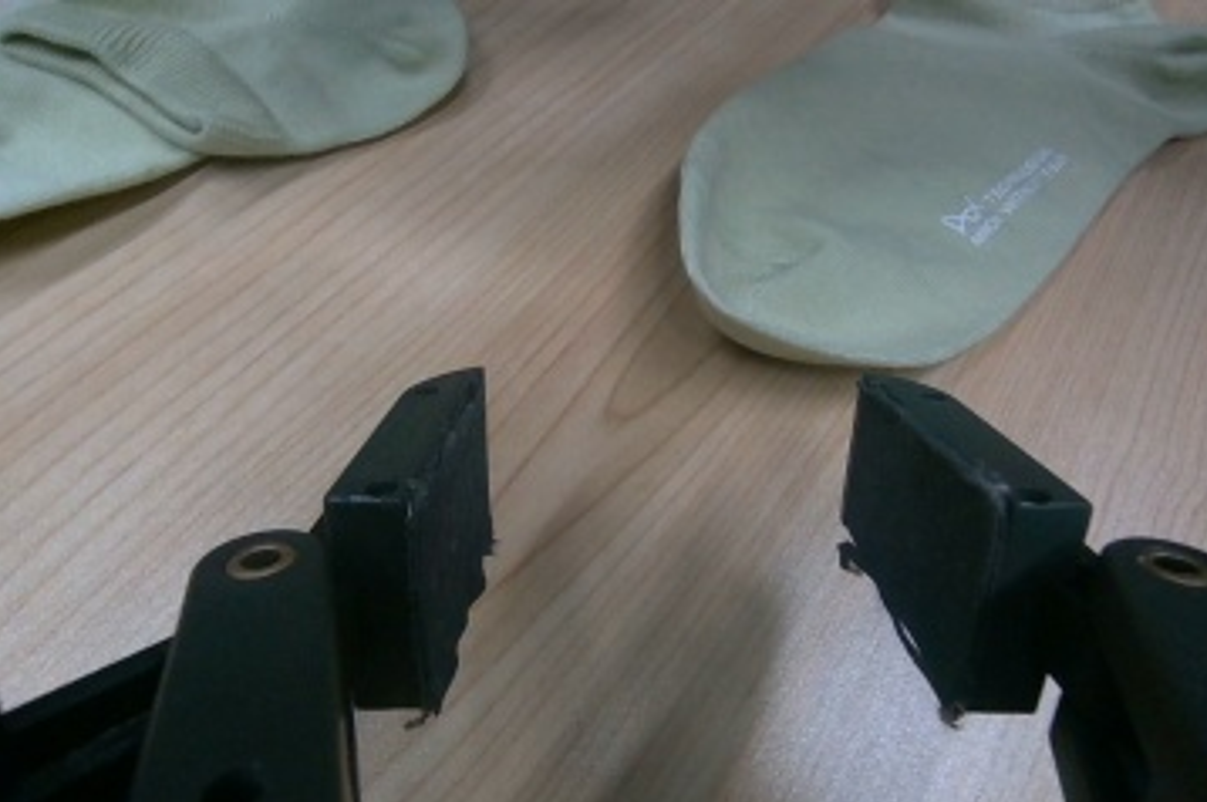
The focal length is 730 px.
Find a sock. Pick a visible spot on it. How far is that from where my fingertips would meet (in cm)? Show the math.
Where the fingertips would meet: at (666, 453), depth ≈ 11.4 cm
Sock: at (284, 75), depth ≈ 16.4 cm
Forward = object depth − fingertip depth = 16.4 − 11.4 = 5.0 cm
Right of the fingertips ≈ -8.1 cm
Down from the fingertips ≈ -8.2 cm
Straight-line distance = √(forward² + right² + down²) = √(5.0² + (-8.1)² + (-8.2)²) = 12.6 cm
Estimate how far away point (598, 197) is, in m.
0.16
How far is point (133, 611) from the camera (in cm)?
11.0
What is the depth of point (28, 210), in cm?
13.6
